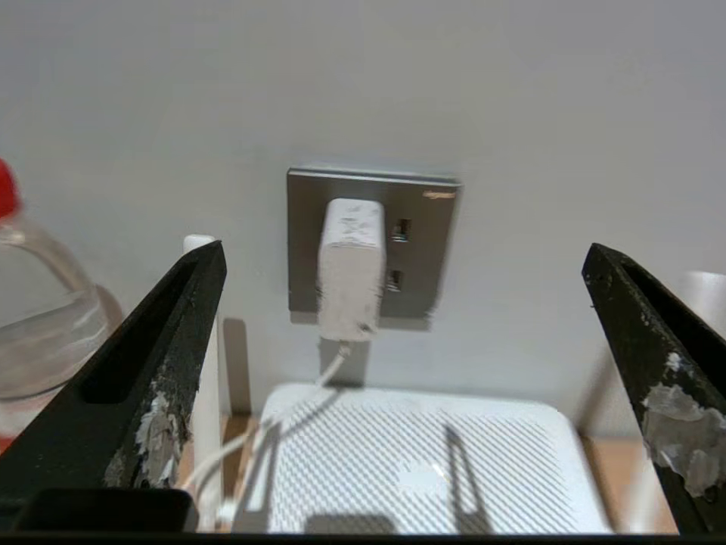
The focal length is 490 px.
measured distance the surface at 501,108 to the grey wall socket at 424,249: 0.082 meters
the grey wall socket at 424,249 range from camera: 0.272 meters
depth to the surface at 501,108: 0.246 meters
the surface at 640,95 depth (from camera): 0.243 meters
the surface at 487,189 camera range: 0.266 meters
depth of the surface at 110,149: 0.261 meters
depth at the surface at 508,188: 0.265 meters
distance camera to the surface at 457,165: 0.259 meters
